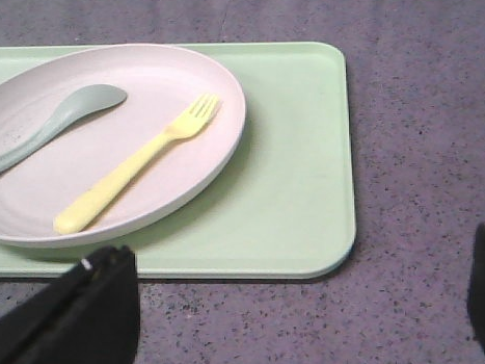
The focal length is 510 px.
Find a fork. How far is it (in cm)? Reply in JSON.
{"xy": [92, 202], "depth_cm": 34.9}
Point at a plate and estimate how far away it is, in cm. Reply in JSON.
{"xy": [12, 208], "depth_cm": 35.7}
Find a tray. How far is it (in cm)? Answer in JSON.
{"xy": [275, 217], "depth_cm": 34.2}
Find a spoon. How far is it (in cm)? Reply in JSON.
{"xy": [88, 99], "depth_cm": 42.4}
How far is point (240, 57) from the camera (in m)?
0.500
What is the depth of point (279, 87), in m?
0.457
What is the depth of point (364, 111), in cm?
42.9
